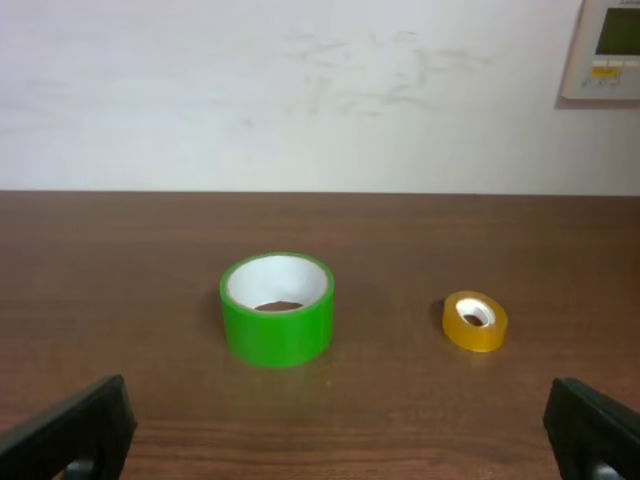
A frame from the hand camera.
Question: What distance separates the surface at (x=143, y=239) from the camera? Tell me briefly.
Answer: About 20.1in from the camera.

Question: Depth of the surface at (x=120, y=39) from the viewer? Tell me briefly.
Answer: Its depth is about 21.3in.

Question: Point to the small yellow tape roll, then give the depth in inches. Write N/A for anything that's not in the picture.
Answer: (x=475, y=322), 14.7in

